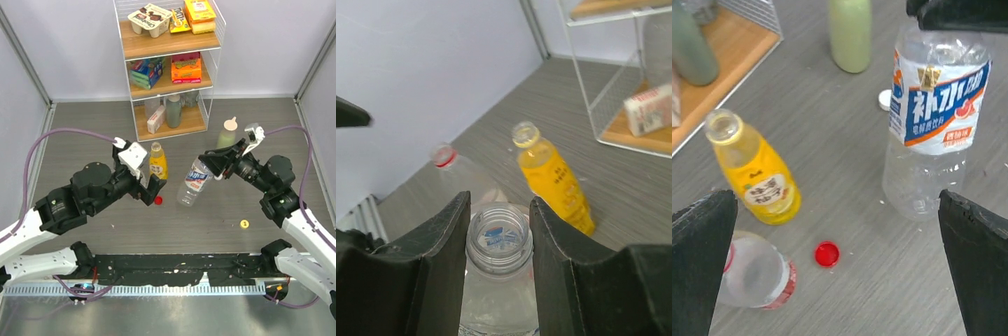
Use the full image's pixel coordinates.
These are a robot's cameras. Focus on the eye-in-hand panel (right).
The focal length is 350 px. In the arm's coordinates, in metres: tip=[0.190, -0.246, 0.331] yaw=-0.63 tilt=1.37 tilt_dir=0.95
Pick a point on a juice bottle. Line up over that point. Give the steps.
Juice bottle: pixel (758, 175)
Spot straight below the gripper: (853, 292)
Gap right in the picture ≈ -0.088 m
Gap up in the picture ≈ 0.090 m
Picture right, in the arm's axes = (cos(yaw), sin(yaw)) = (cos(-0.63), sin(-0.63)) = (0.808, -0.589)
Picture up, in the arm's axes = (-sin(yaw), cos(yaw)) = (0.589, 0.808)
Move = gap right · picture right + gap up · picture up = -0.088 · (0.808, -0.589) + 0.090 · (0.589, 0.808) = (-0.018, 0.125) m
Goal = tip + move = (0.190, -0.246) + (-0.018, 0.125) = (0.172, -0.121) m
Distance to move = √((-0.018)² + 0.125²) = 0.126 m
Lined up before moving (within 0.02 m)? 0.126 ≥ 0.02, so no
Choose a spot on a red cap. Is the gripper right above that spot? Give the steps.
Red cap: pixel (827, 254)
Spot straight below the gripper: (853, 292)
Gap right in the picture ≈ -0.032 m
Gap up in the picture ≈ 0.046 m
Picture right, in the arm's axes = (cos(yaw), sin(yaw)) = (cos(-0.63), sin(-0.63)) = (0.808, -0.589)
Picture up, in the arm's axes = (-sin(yaw), cos(yaw)) = (0.589, 0.808)
Move = gap right · picture right + gap up · picture up = -0.032 · (0.808, -0.589) + 0.046 · (0.589, 0.808) = (0.001, 0.056) m
Goal = tip + move = (0.190, -0.246) + (0.001, 0.056) = (0.191, -0.190) m
Distance to move = √(0.001² + 0.056²) = 0.056 m
Lined up (within 0.02 m)? 0.056 ≥ 0.02, so no
